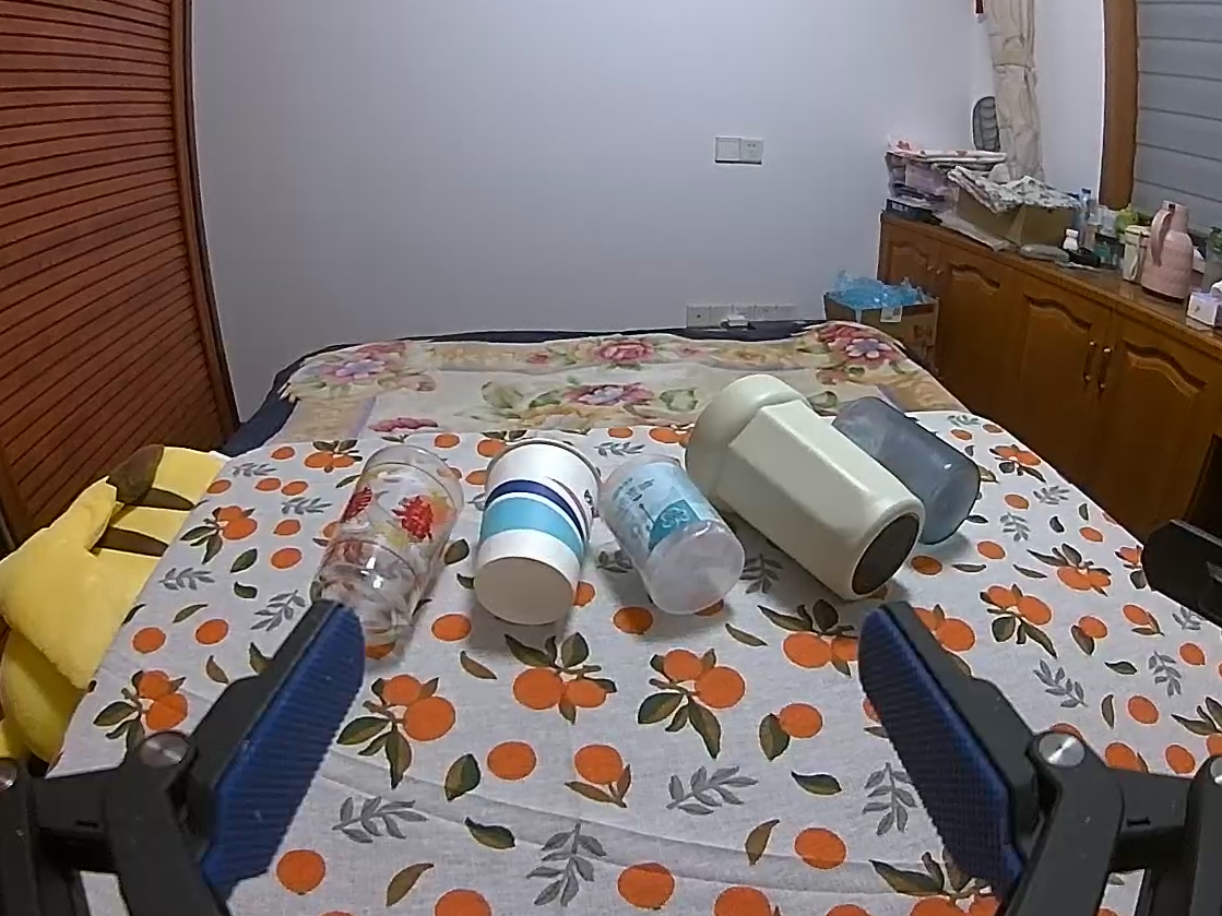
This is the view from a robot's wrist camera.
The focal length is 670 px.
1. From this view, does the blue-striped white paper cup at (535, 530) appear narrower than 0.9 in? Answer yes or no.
no
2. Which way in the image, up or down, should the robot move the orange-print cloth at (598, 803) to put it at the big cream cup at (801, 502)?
up
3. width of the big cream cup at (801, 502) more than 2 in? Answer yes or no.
yes
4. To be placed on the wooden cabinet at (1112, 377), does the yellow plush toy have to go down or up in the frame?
up
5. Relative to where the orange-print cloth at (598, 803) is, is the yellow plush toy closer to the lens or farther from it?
farther
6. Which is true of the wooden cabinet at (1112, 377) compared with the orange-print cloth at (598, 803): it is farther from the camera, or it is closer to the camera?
farther
